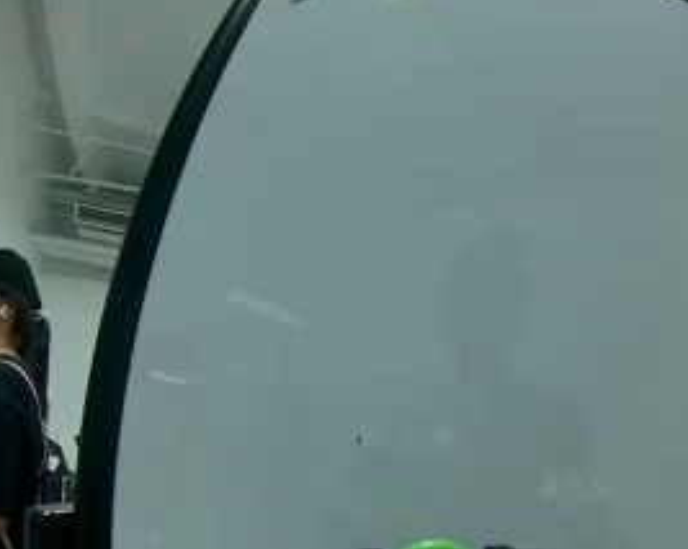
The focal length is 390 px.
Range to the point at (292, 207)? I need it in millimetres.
It's 208 millimetres away.
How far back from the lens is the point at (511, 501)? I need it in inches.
It's about 5.5 inches away.
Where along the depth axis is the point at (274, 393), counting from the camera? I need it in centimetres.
It's about 17.1 centimetres away.
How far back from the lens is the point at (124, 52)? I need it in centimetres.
Its depth is about 236.6 centimetres.
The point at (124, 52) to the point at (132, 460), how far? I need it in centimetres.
About 301.2 centimetres apart.
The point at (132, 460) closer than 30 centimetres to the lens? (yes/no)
Yes.
